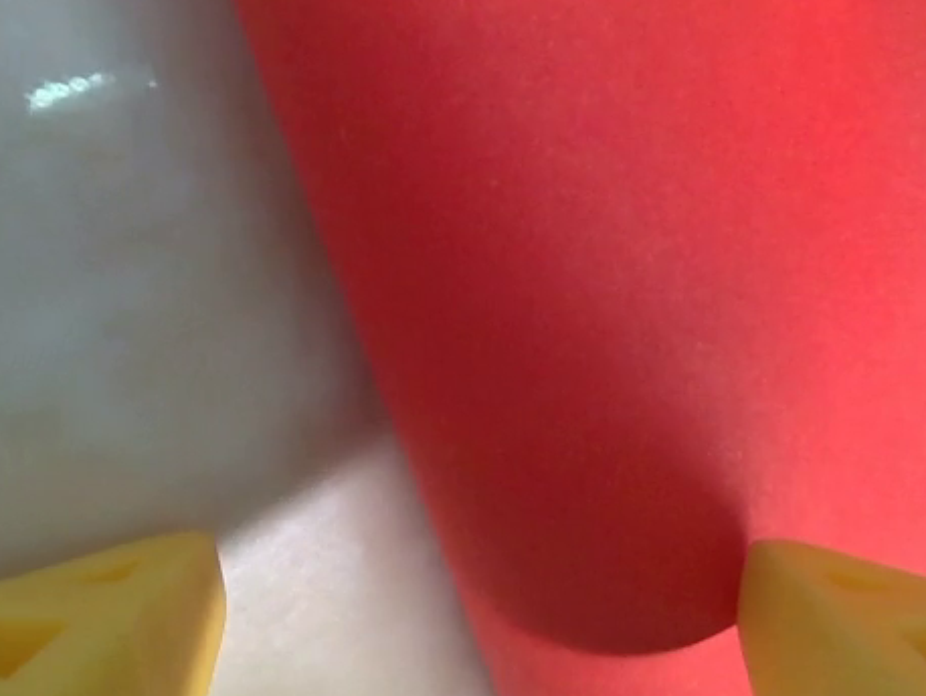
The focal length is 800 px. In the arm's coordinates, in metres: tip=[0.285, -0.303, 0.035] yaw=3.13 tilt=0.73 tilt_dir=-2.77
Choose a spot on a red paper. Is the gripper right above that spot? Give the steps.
Red paper: at (607, 110)
Where the gripper would land: (459, 558)
Gap right in the image ≈ 0.005 m
Gap up in the image ≈ 0.053 m
Image right, in the arm's axes = (cos(yaw), sin(yaw)) = (cos(3.13), sin(3.13)) = (-1.000, 0.012)
Image up, in the arm's axes = (-sin(yaw), cos(yaw)) = (-0.012, -1.000)
Move = gap right · image right + gap up · image up = 0.005 · (-1.000, 0.012) + 0.053 · (-0.012, -1.000) = (-0.006, -0.053) m
Target = tip + move = (0.285, -0.303) + (-0.006, -0.053) = (0.279, -0.356) m
Distance to move = √((-0.006)² + (-0.053)²) = 0.053 m
Lined up (within 0.02 m)? 0.053 ≥ 0.02, so no
